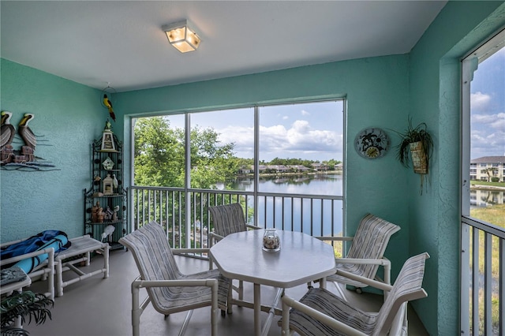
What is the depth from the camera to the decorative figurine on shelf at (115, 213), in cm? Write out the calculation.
Opposite edges: (117, 205), (114, 221)
Actual size parallel to the image plane ~ 27.4 cm
Size in pixels = sqrt((117 - 114)**2 + (221 - 205)**2) = 16 px
Focal length ~ 240 px
Depth = focal length * actual size / size in pixels = 240 * 27.4 / 16 = 411.0 cm
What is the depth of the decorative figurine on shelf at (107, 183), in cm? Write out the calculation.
Opposite edges: (107, 174), (107, 195)
Actual size parallel to the image plane ~ 33.2 cm
Size in pixels = 195 - 174 = 21 px
Depth = focal length * actual size / size in pixels = 240 * 33.2 / 21 = 379.4 cm
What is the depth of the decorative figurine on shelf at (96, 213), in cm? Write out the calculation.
Opposite edges: (97, 201), (97, 222)
Actual size parallel to the image plane ~ 32.6 cm
Size in pixels = 222 - 201 = 21 px
Depth = focal length * actual size / size in pixels = 240 * 32.6 / 21 = 372.6 cm
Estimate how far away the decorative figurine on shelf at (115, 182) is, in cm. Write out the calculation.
Opposite edges: (114, 174), (115, 188)
Actual size parallel to the image plane ~ 23.4 cm
Size in pixels = sqrt((115 - 114)**2 + (188 - 174)**2) = 14 px
Depth = focal length * actual size / size in pixels = 240 * 23.4 / 14 = 401.1 cm
